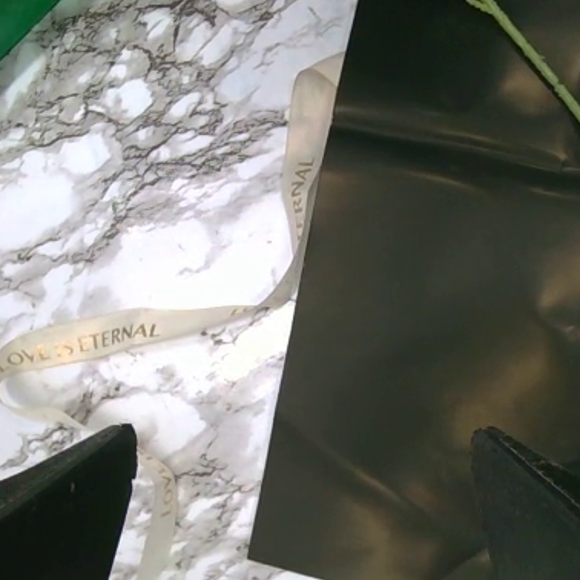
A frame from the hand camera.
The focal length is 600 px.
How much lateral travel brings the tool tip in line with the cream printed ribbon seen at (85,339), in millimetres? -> Left by 143 mm
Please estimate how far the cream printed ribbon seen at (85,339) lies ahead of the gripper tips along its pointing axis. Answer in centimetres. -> 16.8 cm
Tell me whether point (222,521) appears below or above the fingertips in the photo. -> Below
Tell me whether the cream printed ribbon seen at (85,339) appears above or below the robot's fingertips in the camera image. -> Above
